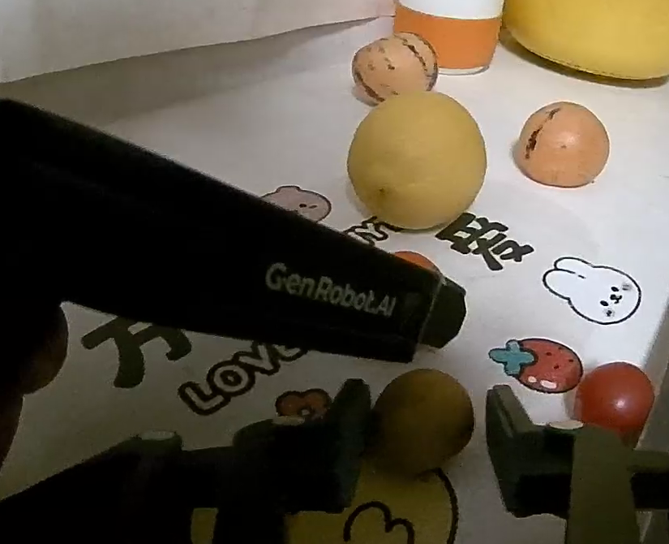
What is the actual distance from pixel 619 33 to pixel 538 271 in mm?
264

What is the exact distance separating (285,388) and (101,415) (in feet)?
0.19

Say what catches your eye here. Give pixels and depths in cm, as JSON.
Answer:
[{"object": "dull olive-brown round fruit", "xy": [422, 420], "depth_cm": 14.7}]

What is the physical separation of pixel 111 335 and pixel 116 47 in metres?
0.17

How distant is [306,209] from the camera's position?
26.3 centimetres

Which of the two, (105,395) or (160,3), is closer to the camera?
(105,395)

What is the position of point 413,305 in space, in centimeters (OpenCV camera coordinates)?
(1.4, 0.6, 11.0)

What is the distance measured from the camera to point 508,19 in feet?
1.48

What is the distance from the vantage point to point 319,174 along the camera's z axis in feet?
0.95

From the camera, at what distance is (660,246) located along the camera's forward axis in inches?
9.92

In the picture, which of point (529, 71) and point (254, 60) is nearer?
point (254, 60)

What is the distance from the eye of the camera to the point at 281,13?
357mm

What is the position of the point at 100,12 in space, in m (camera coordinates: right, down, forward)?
(-0.127, -0.132, 0.280)

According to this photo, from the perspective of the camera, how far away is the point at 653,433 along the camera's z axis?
14.9cm

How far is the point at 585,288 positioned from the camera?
22.5cm

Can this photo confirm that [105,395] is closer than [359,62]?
Yes

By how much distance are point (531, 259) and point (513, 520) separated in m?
0.12

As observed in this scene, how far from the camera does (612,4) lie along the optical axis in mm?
369
